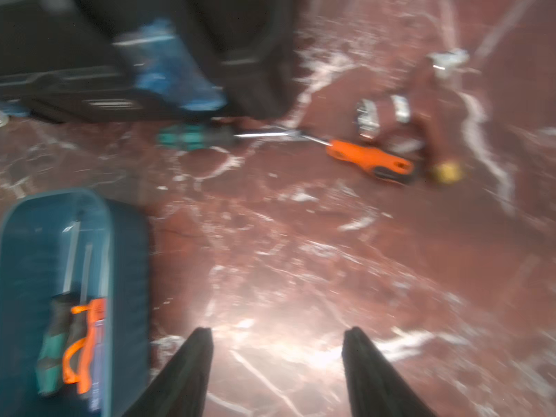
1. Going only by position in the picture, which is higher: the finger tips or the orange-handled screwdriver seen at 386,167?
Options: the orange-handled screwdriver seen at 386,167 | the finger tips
the orange-handled screwdriver seen at 386,167
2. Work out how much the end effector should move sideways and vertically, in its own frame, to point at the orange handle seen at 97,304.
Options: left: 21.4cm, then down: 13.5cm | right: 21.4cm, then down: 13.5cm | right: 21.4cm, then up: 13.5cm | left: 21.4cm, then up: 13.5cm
left: 21.4cm, then down: 13.5cm
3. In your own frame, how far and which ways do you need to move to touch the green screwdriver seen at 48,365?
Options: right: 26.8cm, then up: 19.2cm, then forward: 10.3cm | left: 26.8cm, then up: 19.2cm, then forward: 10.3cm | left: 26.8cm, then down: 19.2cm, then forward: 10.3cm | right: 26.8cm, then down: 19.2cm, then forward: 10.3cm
left: 26.8cm, then down: 19.2cm, then forward: 10.3cm
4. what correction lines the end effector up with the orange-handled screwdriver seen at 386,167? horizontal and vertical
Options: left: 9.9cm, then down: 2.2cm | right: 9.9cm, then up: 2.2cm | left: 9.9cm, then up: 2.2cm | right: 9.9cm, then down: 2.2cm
right: 9.9cm, then up: 2.2cm
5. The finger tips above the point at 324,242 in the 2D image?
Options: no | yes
no
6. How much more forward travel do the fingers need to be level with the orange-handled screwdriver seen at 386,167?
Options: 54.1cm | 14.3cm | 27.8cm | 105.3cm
14.3cm
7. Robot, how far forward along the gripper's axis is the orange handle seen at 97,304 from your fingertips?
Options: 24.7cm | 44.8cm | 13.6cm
13.6cm
